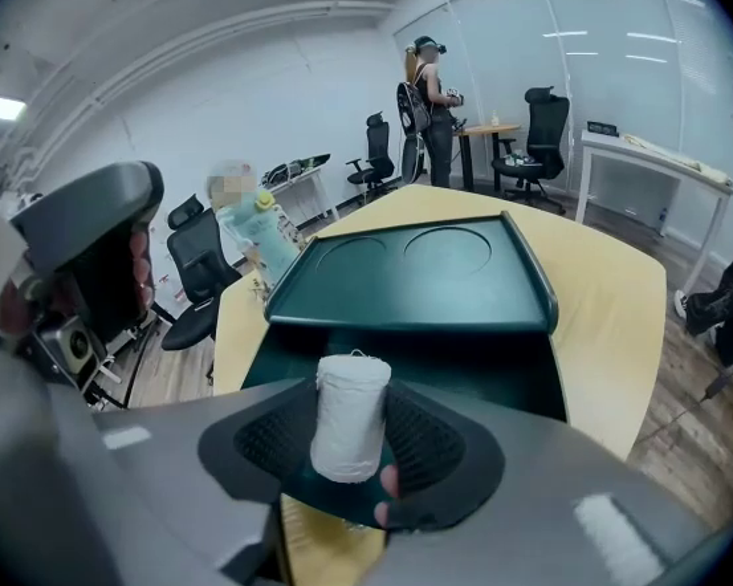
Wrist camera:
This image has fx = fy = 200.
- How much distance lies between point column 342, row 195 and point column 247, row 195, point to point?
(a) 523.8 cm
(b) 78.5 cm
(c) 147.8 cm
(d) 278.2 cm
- d
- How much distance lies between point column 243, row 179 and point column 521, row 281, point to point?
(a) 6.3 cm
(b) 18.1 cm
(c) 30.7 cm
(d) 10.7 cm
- c
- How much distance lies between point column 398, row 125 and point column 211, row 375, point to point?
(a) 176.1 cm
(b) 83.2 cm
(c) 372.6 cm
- c
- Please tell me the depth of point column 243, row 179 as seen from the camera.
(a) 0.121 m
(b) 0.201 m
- b
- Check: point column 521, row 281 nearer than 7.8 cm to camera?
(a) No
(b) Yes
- a
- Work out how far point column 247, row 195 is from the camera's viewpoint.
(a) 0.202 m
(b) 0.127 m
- a
